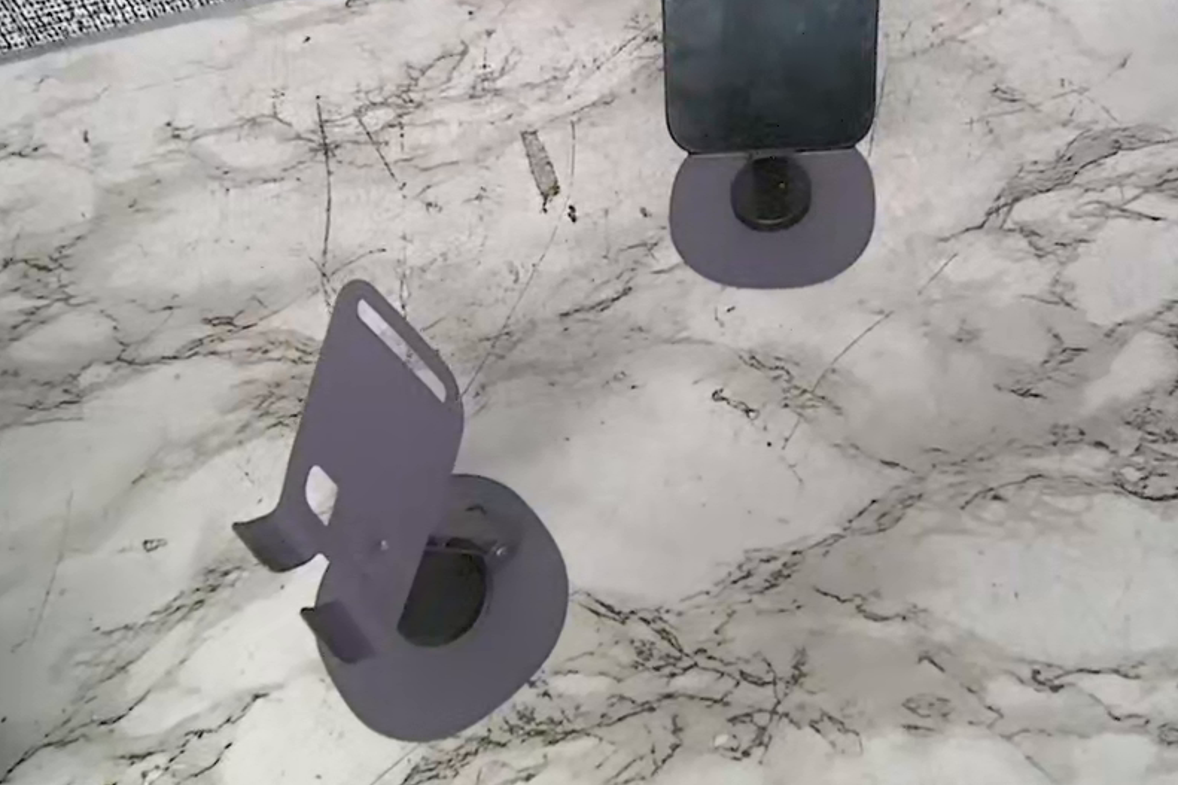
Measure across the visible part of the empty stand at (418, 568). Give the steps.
True size: about 11.2 cm
Edges: (308, 397), (505, 704)
Apparent size = sqrt((505 - 308)^2 + (704 - 397)^2) = 365 px
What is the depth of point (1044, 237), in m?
0.39
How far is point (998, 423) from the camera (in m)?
0.35
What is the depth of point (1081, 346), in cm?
36.6
